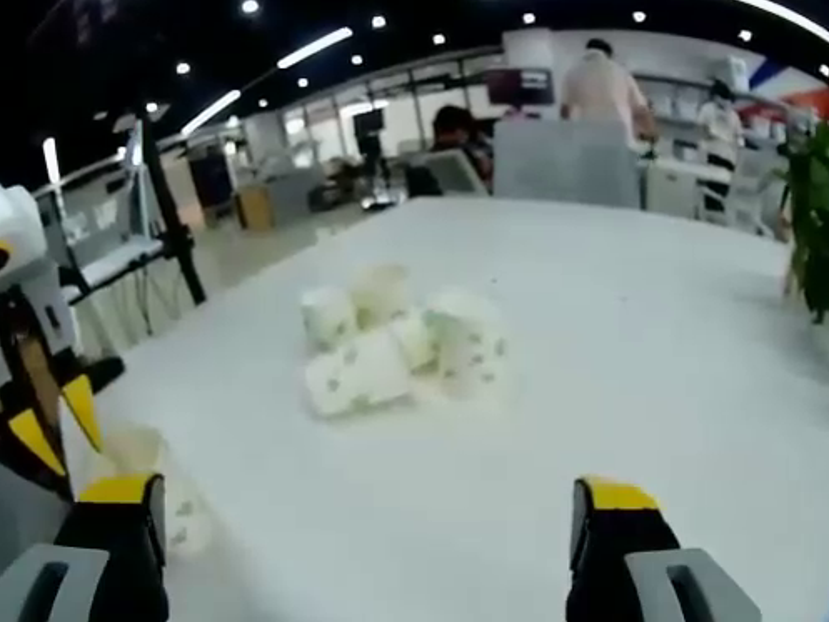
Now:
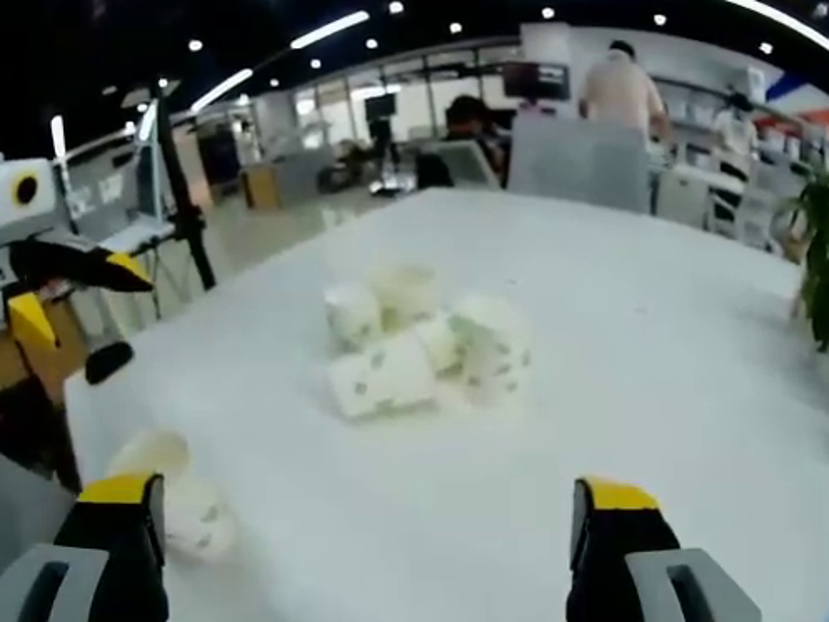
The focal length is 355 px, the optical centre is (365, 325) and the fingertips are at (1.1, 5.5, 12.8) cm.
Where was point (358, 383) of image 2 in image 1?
[330, 380]
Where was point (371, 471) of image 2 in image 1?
[346, 467]
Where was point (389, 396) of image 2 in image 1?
[363, 392]
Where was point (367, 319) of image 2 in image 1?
[342, 319]
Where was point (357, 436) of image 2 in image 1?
[335, 434]
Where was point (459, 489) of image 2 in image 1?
[435, 482]
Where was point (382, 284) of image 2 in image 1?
[358, 285]
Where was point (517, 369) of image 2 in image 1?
[492, 359]
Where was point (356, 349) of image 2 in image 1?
[330, 348]
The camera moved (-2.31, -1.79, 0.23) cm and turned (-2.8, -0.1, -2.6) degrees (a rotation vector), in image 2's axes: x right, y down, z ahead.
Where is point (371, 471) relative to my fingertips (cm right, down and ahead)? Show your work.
In image 1: (346, 467)
Lens distortion: small
Corrected for the turn = (346, 467) rotated by (2.8, 0.1, 2.6) degrees = (341, 446)
Disparity in x = 341 - 371 = -30 px
Pixels from centre = 341 - 365 = -24 px
Depth = (focal length * move right - pixels from centre * move ahead) / disparity = (355 * (-2.31) - (-24) * 0.23) / (-30) = (-820.05 - (-5.52)) / (-30) = -814.53 / (-30) = 27.2 cm
Right of the camera ~ 0.5 cm
Down from the camera ~ 11.8 cm
Offset = (right, down, depth) - fingertips = (0.5, 11.8, 27.2) - (1.1, 5.5, 12.8) = (-0.6, 6.3, 14.4) cm
Between the fingers? no
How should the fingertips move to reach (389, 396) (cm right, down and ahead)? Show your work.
In image 1: (363, 392)
Lens distortion: small
Corrected for the turn = (363, 392) rotated by (2.8, 0.1, 2.6) degrees = (361, 374)
Disparity in x = 361 - 389 = -28 px
Pixels from centre = 361 - 365 = -4 px
Depth = (focal length * move right - pixels from centre * move ahead) / disparity = (355 * (-2.31) - (-4) * 0.23) / (-28) = (-820.05 - (-0.92)) / (-28) = -819.13 / (-28) = 29.3 cm
Right of the camera = (x - centre x) * depth / focal length = (389 - 365) * 29.3 / 355 = 2.0 cm
Down from the camera = (y - centre y) * depth / focal length = (396 - 325) * 29.3 / 355 = 5.9 cm
Offset = (right, down, depth) - fingertips = (2.0, 5.9, 29.3) - (1.1, 5.5, 12.8) = (0.9, 0.4, 16.5) cm
Between the fingers? no
